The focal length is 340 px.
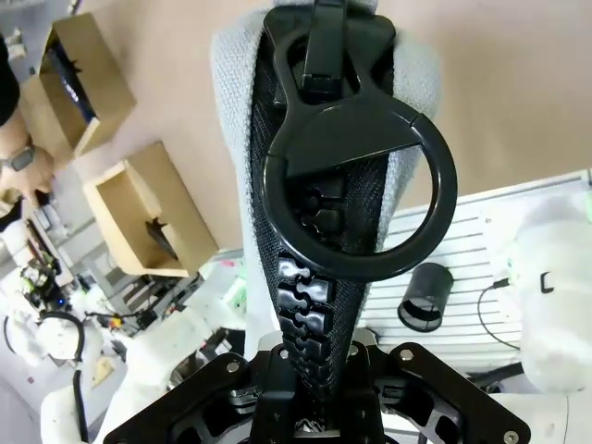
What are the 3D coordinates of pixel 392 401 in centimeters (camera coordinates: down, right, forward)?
(5.9, 3.3, 10.1)

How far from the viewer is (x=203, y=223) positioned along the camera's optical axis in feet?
2.026

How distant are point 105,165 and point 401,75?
0.822 metres

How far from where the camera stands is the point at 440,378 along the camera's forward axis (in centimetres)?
9.2

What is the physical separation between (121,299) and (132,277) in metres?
0.221

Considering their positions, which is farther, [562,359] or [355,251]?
[562,359]

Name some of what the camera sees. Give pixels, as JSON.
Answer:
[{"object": "large black zip ring", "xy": [356, 190]}]

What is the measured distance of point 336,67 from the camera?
0.222 ft

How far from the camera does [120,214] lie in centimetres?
66.4

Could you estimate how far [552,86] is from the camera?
0.225m

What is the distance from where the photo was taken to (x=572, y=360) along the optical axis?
0.237 metres

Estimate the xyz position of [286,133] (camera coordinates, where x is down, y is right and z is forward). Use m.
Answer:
(-0.020, -0.002, 0.068)

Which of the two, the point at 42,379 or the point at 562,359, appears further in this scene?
the point at 42,379

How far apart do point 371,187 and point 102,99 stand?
23.14 inches

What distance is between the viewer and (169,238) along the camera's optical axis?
56.4cm

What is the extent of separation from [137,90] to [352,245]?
58.8 cm

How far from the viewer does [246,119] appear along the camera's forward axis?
0.249 ft

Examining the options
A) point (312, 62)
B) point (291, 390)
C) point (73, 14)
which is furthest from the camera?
point (73, 14)
